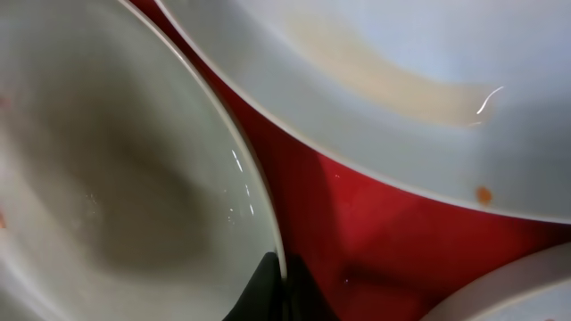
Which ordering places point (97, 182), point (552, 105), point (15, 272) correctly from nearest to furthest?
1. point (552, 105)
2. point (97, 182)
3. point (15, 272)

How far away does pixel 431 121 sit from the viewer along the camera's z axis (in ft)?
0.240

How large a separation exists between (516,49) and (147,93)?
3.83 inches

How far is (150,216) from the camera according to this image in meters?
0.109

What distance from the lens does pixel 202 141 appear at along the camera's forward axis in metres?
0.090

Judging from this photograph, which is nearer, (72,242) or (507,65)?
(507,65)

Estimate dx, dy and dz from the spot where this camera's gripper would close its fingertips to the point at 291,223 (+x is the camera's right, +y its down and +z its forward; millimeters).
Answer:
(3, -14, 1)

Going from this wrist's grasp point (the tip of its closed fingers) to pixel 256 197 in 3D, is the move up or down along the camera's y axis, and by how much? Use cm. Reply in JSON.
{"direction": "up", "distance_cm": 2.3}

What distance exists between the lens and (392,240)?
8.8cm

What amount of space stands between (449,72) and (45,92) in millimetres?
130

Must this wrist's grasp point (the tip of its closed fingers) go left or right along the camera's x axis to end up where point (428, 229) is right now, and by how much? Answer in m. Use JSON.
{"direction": "right", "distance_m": 0.043}

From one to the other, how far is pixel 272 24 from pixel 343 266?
7.6cm

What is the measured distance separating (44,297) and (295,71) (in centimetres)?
16.3

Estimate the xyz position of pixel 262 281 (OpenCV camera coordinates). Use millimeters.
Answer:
(-5, 30, 71)

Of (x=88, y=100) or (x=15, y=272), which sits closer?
(x=88, y=100)

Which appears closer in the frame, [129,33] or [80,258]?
[129,33]

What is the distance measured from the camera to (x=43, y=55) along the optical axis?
0.321 feet

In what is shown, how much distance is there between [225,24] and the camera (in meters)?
0.074

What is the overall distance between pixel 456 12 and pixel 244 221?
8.0 centimetres

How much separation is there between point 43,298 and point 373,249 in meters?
0.159

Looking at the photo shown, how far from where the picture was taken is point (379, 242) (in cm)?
8.9

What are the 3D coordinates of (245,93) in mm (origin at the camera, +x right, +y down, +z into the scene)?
(-9, -16, 70)

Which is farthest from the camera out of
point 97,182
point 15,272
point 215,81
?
point 15,272

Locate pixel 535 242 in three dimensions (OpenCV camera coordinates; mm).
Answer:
(67, 22, 76)

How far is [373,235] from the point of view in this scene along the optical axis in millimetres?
89

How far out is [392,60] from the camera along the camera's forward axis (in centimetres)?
7.0

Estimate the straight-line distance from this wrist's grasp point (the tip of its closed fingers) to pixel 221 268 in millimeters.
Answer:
25
